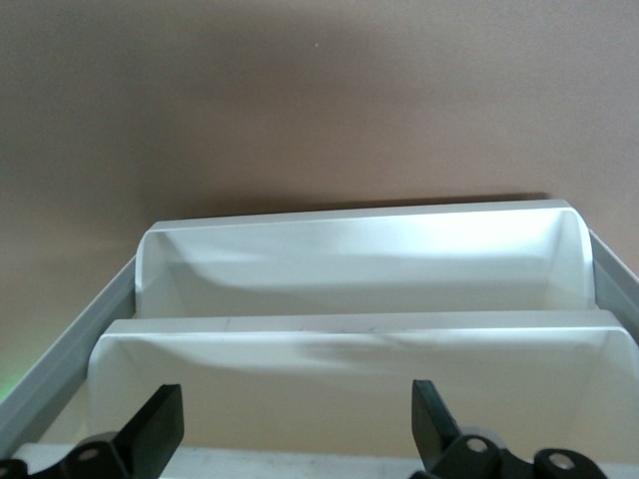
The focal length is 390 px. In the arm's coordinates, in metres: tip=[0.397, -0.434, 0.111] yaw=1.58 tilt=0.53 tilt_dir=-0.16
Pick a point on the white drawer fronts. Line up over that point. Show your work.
White drawer fronts: at (358, 340)
Spot straight below the gripper: (298, 390)
Gap right in the image ≈ 0.025 m
Gap up in the image ≈ 0.006 m
Image right, in the arm's axes = (cos(yaw), sin(yaw)) = (cos(1.58), sin(1.58)) = (-0.009, 1.000)
Image up, in the arm's axes = (-sin(yaw), cos(yaw)) = (-1.000, -0.009)
Move = gap right · image right + gap up · image up = 0.025 · (-0.009, 1.000) + 0.006 · (-1.000, -0.009) = (-0.006, 0.025) m
Target = tip + move = (0.397, -0.434) + (-0.006, 0.025) = (0.391, -0.409) m
Length of the move = √((-0.006)² + 0.025²) = 0.026 m
Lined up already (within 0.02 m)? 0.026 ≥ 0.02, so no
